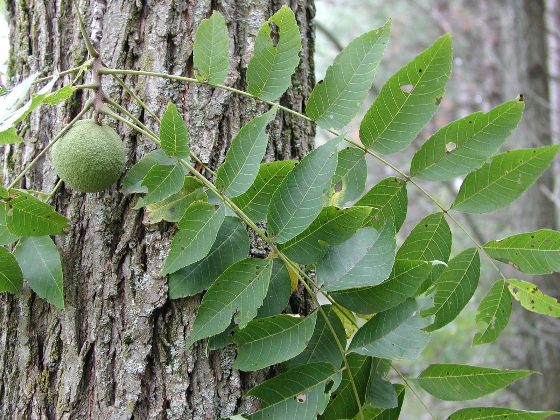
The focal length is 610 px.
Can the hand, opened 2 centimeters, get around the green leaflet near (407, 100)? Yes or no?

no

width check, the round green husk near (89, 156) vs 10 centimeters: is it wider
Yes or no?

no

How long is the green leaflet near (407, 100) please? In cm, please. Round it. Leave out the unit.

9

Say how far the round green husk near (89, 156) is from the green leaflet near (407, 100). In cm, please. Round it. Leave out the unit.

21

